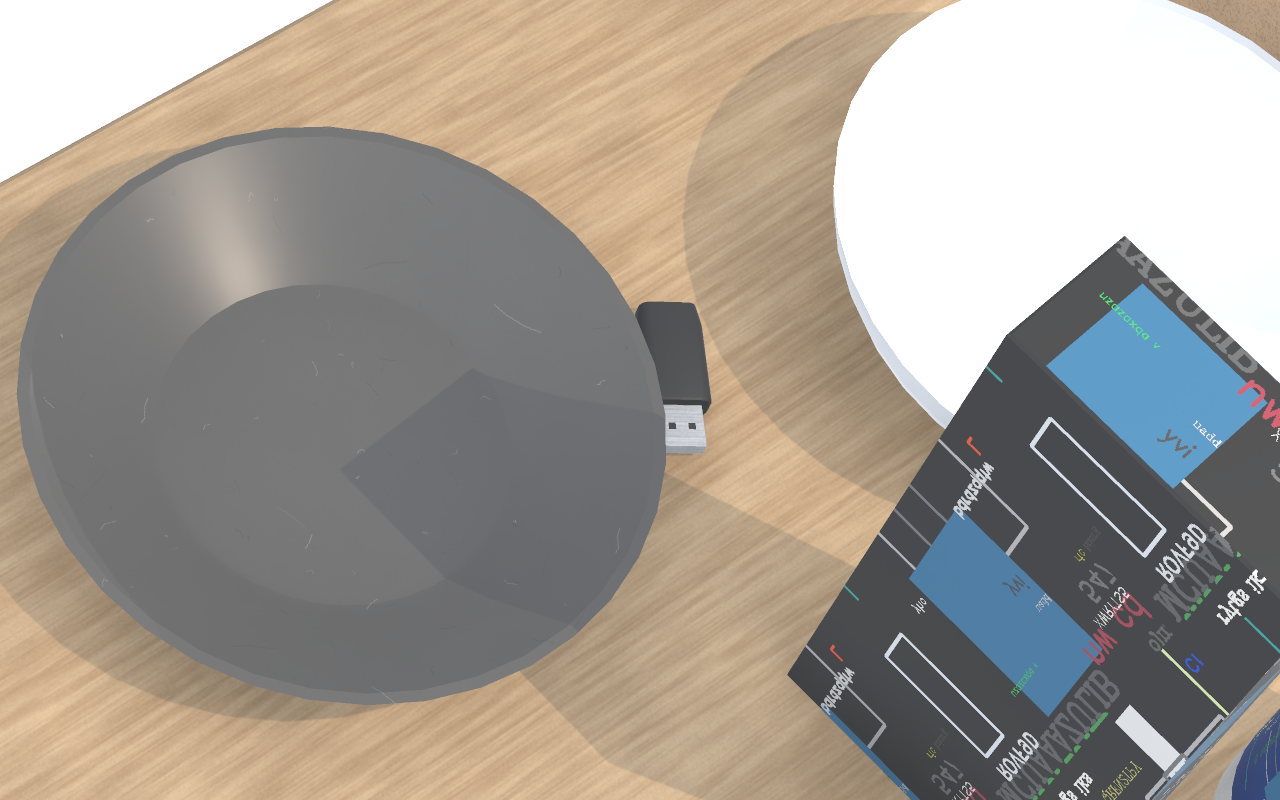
The distance separating the plug near 678,370 and the spot at 143,463 is roughly 14.1 centimetres.
Looking at the plate near 341,415 and the spot at 1261,528, the one further back is the plate near 341,415.
The straight-line distance between the plate near 341,415 and the bowl near 1054,176 is 21.9 centimetres.
The bowl near 1054,176 sits 105.2 centimetres from the camera.
